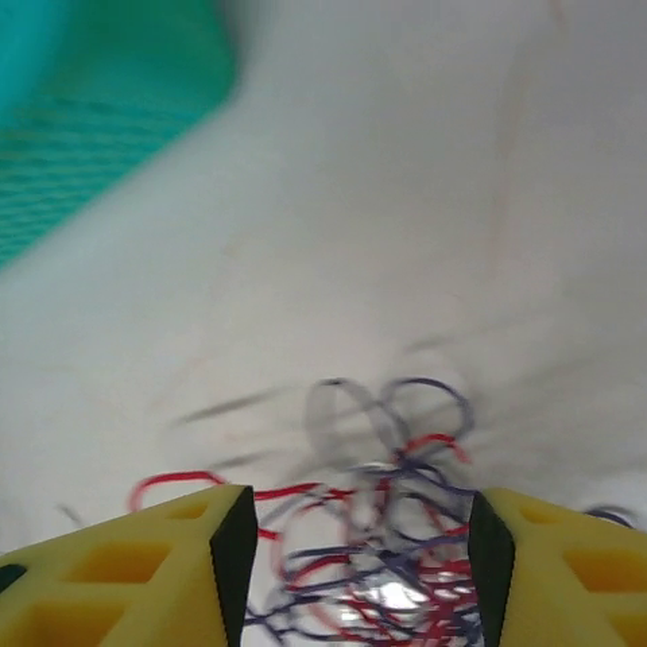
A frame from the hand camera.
Am I to the right of the perforated green basket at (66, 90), meaning I should slide left? Yes.
Am I supposed to move up or down in my camera frame to point at the perforated green basket? Looks like up.
Approach-axis distance from fingertips to the perforated green basket, please. Around 7.8 centimetres forward.
